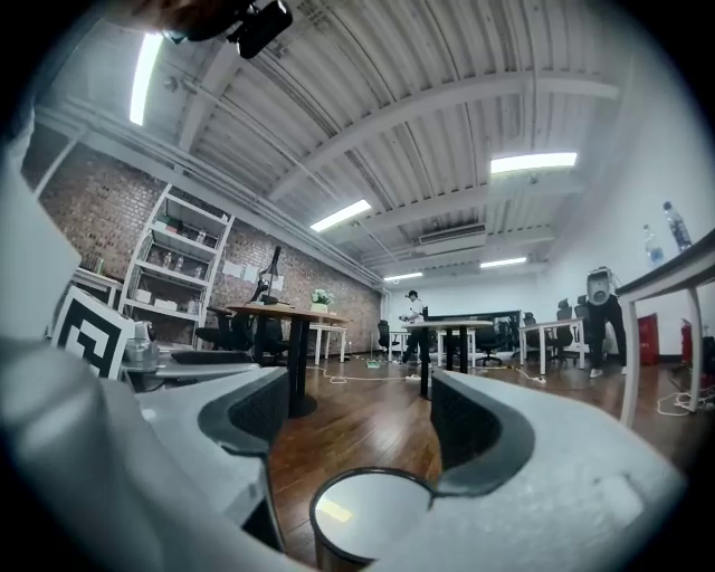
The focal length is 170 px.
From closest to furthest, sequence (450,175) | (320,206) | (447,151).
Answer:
(447,151), (450,175), (320,206)

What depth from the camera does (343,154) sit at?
80.74 inches

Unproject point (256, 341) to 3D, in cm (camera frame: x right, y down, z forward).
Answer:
(-85.2, 45.0, 121.2)

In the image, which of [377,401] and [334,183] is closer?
[377,401]

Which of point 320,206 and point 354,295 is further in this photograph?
point 354,295

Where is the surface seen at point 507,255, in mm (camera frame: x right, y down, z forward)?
(4291, -911, 3929)

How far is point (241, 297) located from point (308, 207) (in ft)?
6.842

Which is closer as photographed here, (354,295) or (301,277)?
(301,277)

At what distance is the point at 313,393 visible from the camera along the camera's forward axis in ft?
4.779

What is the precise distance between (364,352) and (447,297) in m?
3.186

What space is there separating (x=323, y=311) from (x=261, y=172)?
2.699 meters

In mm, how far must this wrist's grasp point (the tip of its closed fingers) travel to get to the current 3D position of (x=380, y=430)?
1164

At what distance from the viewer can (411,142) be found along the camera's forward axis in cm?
178.8

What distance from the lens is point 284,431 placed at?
0.745 m

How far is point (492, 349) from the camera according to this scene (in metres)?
3.028

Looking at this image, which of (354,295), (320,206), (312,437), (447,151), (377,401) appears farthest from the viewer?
(354,295)

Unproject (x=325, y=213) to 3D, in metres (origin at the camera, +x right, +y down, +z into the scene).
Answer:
(-0.718, -1.499, 3.267)

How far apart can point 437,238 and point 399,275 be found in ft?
6.212

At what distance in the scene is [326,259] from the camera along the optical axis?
4.144m

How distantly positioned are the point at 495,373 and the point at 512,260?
293.2cm

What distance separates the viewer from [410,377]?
2266mm

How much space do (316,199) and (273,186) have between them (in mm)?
824

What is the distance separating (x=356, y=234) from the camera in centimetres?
347.6

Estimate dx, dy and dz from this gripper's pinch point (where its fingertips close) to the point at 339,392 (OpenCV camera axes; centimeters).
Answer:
(-21.5, 105.2, 146.2)

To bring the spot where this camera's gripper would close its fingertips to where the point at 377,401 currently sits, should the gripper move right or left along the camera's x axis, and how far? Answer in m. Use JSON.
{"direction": "right", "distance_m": 0.161}

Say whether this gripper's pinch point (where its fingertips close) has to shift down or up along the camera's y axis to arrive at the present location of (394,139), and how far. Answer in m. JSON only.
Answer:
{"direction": "up", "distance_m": 2.005}

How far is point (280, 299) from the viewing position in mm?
3033
